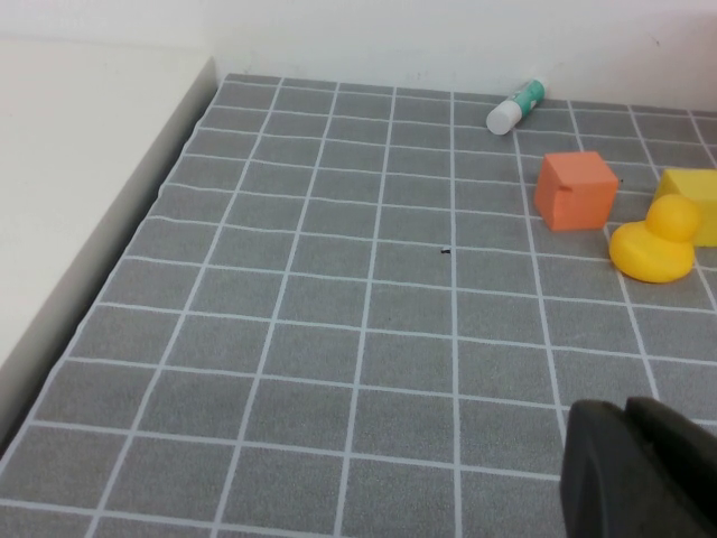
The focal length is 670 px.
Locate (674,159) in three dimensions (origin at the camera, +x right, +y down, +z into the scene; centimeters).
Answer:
(24.0, -8.9, 51.2)

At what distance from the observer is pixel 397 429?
320mm

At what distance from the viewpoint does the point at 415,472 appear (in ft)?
0.993

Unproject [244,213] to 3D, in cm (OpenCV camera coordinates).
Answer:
(-7.3, -4.3, 45.0)

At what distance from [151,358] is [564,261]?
24.8cm

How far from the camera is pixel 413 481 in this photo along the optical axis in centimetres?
29.9

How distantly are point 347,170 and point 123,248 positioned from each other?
6.50 inches

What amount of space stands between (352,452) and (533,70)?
0.394 metres

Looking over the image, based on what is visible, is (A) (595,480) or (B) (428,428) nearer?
(A) (595,480)

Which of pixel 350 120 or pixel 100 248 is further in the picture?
pixel 350 120

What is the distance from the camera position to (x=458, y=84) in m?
0.588

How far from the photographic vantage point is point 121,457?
1.005ft

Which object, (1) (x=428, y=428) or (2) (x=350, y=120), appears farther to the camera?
(2) (x=350, y=120)

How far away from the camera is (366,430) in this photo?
1.046ft

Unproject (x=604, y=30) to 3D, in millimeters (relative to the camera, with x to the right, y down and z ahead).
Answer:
(199, -197, 543)

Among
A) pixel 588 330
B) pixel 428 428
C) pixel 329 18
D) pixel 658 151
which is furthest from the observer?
pixel 329 18

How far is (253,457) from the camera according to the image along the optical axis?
0.307 metres

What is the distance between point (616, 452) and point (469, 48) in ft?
1.727

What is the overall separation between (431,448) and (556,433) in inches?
2.37

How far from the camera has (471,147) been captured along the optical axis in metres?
0.522

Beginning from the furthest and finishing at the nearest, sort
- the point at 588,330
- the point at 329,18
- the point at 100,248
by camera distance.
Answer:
the point at 329,18 > the point at 100,248 > the point at 588,330

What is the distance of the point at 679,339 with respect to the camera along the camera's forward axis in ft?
1.210

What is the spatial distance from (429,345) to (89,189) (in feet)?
0.810
